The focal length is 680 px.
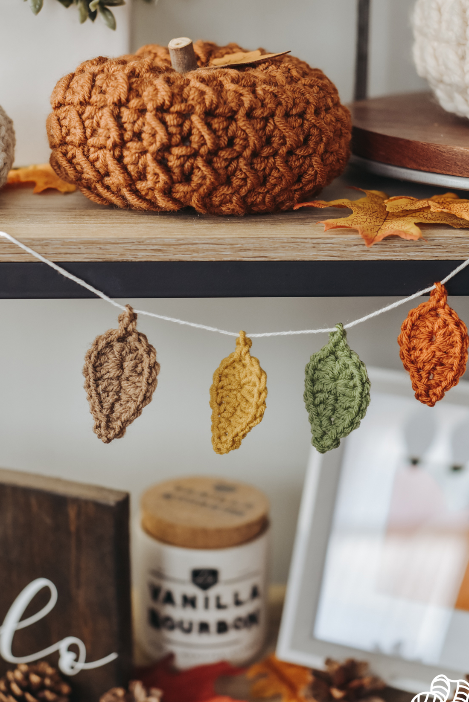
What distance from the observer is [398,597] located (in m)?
0.70

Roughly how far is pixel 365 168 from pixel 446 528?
1.26ft

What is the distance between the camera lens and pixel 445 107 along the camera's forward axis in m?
0.53

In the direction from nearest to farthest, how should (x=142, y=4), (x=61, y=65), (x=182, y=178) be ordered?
1. (x=182, y=178)
2. (x=61, y=65)
3. (x=142, y=4)

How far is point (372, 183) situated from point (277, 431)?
1.13 ft

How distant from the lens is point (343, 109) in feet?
1.57

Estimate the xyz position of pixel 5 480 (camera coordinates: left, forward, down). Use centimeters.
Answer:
(22, 64, 12)

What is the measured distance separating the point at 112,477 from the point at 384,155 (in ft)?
1.63

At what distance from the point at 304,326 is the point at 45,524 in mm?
343

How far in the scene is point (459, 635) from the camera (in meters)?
0.68

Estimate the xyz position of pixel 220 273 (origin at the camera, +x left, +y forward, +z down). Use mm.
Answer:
(9, 434, -50)

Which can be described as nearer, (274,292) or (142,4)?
(274,292)

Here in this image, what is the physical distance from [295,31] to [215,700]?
0.67 m

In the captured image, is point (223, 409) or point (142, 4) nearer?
point (223, 409)

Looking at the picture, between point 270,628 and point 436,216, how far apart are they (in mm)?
538

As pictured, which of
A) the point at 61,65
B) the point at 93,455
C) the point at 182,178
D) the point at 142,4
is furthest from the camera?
the point at 93,455

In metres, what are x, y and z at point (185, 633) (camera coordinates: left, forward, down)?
(0.05, 0.70, 0.29)

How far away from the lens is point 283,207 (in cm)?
47

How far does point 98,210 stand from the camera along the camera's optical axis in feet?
1.59

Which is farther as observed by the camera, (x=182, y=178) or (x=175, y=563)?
(x=175, y=563)

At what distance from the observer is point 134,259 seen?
0.43 m

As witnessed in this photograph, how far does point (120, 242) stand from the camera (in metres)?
0.42

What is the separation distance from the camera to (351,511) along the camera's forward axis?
71 centimetres
